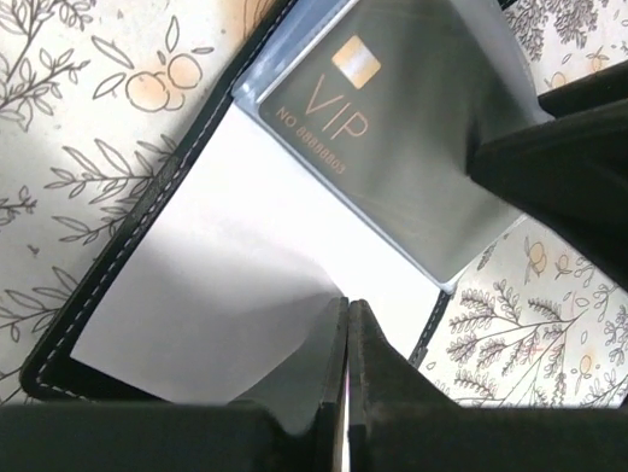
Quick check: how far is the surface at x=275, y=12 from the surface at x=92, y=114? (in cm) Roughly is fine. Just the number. 5
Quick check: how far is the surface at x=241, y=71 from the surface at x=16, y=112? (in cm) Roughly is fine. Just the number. 5
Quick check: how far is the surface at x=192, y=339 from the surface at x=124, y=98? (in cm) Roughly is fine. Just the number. 6
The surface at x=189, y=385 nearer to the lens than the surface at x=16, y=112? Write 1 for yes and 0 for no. 0
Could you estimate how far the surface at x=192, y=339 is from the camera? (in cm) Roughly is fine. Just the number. 13
